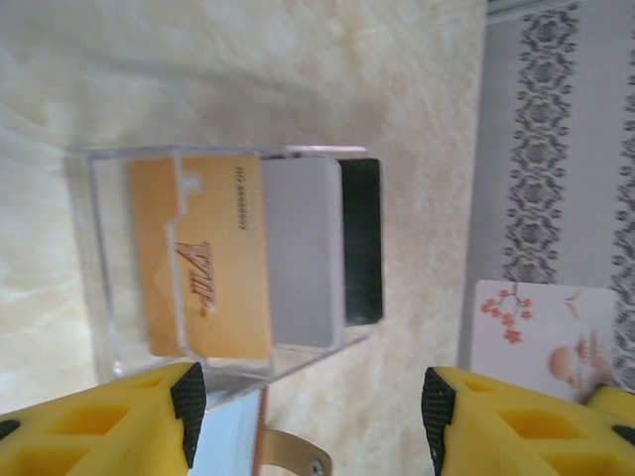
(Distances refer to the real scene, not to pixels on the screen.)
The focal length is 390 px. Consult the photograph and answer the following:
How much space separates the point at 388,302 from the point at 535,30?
50.3cm

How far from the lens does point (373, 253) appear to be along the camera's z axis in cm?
20.1

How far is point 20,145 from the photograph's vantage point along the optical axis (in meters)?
0.136

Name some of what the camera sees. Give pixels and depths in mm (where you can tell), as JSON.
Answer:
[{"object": "clear plastic case", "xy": [223, 258]}, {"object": "black card", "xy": [362, 238], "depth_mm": 197}, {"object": "white-grey card", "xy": [303, 253], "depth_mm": 171}]

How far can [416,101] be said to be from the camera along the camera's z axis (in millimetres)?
392

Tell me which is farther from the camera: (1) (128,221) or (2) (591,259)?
(2) (591,259)

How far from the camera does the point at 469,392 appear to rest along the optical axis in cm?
7.4

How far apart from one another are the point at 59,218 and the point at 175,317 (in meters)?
0.060

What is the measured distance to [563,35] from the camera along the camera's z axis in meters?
0.558

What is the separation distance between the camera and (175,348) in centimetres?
17.1

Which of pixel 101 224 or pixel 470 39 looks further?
pixel 470 39

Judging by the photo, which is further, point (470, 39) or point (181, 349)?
point (470, 39)

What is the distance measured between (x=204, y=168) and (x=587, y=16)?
0.644 meters

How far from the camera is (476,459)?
65 mm

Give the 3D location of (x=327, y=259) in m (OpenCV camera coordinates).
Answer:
(0.007, 0.008, 0.171)

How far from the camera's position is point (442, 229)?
0.476 metres

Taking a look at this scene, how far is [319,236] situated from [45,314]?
0.111 meters

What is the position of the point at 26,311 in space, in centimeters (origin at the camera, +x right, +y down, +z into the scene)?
(-10.4, 2.6, 14.1)
